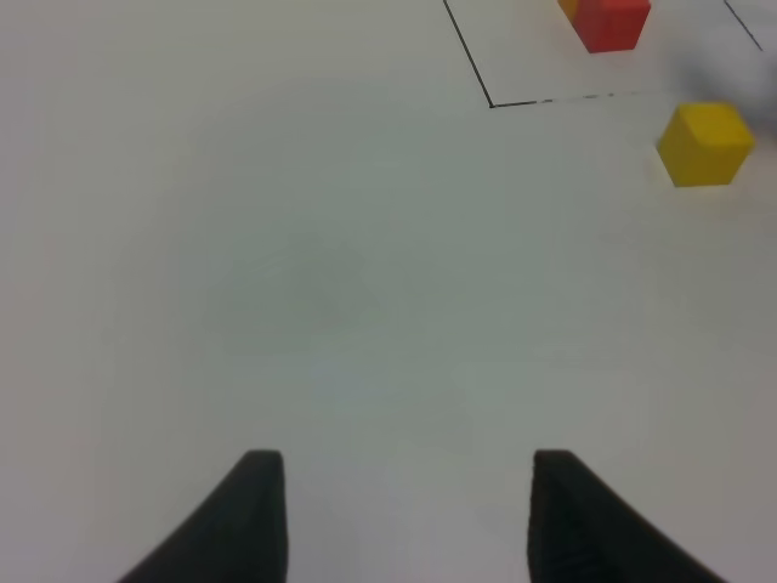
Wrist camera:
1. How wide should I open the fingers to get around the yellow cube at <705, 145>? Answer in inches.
2.4 in
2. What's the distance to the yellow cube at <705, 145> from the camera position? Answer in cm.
47.4 cm
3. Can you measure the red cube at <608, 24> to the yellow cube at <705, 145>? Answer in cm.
15.8 cm
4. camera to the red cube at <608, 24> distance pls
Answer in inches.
22.7 in
